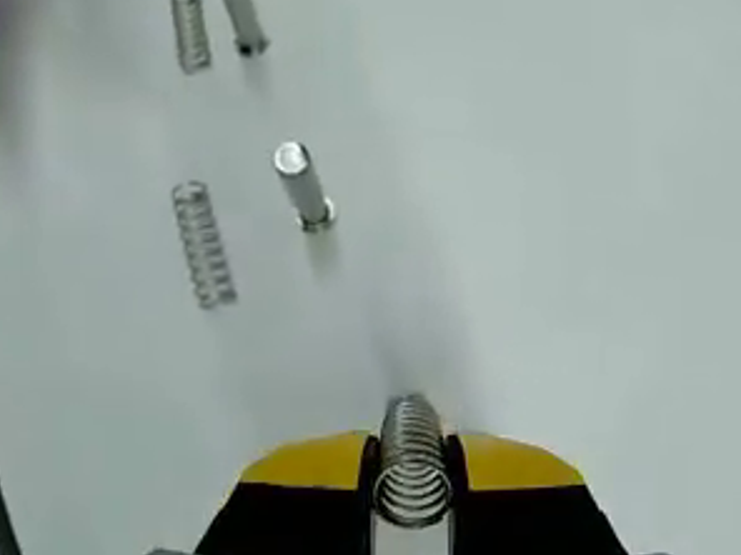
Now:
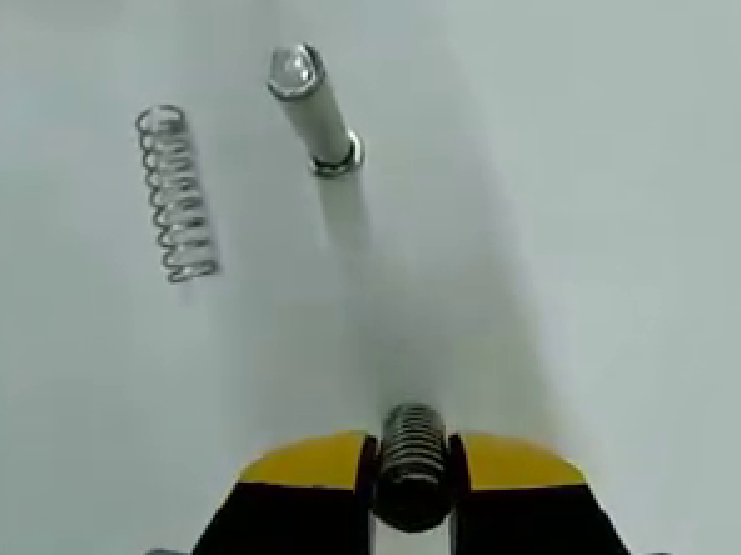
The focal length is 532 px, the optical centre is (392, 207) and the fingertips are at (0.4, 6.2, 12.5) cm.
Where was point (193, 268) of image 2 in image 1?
[217, 297]
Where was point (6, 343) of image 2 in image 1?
[56, 360]
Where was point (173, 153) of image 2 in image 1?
[200, 215]
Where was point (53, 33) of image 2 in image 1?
[93, 115]
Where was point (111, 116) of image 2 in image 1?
[147, 185]
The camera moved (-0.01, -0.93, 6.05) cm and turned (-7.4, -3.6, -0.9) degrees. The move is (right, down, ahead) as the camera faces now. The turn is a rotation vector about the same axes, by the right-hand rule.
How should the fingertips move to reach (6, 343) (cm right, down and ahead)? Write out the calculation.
In image 1: (56, 360)
Lens distortion: too large to triangulate
Depth: about 14.3 cm
Right of the camera: about -13.3 cm
Down from the camera: about 4.7 cm
Offset = (right, down, depth) - fingertips = (-13.3, 4.7, 14.3) - (0.4, 6.2, 12.5) = (-13.7, -1.5, 1.8) cm
Would closing now pinch that exact spot? no
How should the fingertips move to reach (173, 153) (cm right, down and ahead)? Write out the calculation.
In image 1: (200, 215)
Lens distortion: small
Without the rotation = (200, 215) rotated by (7.4, 3.6, 0.9) degrees = (236, 144)
Disparity in x = 236 - 173 = 63 px
Pixels from centre = 236 - 392 = -156 px
Depth = (focal length * move right - pixels from centre * move ahead) / disparity = (532 * (-0.01) - (-156) * 6.05) / 63 = (-5.32 - (-943.8)) / 63 = 938.48 / 63 = 14.9 cm
Right of the camera: about -6.5 cm
Down from the camera: about -1.6 cm
Offset = (right, down, depth) - fingertips = (-6.5, -1.6, 14.9) - (0.4, 6.2, 12.5) = (-6.9, -7.8, 2.4) cm
Would closing now pinch that exact spot? no
